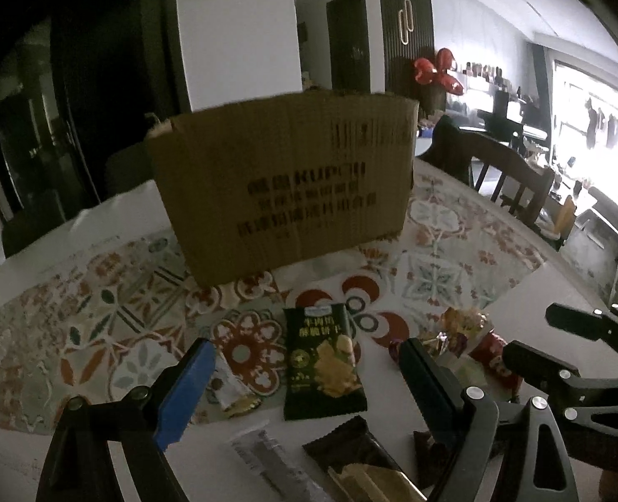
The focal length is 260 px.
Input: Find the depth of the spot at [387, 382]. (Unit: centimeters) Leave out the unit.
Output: 15.1
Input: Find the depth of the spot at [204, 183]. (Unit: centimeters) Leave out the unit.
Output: 17.2
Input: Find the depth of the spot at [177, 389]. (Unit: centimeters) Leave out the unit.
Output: 7.1
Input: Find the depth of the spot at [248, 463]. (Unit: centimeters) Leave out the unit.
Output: 10.3
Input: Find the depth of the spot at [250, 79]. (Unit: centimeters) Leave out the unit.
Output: 107.5
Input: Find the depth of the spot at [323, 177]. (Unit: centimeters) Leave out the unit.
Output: 20.5
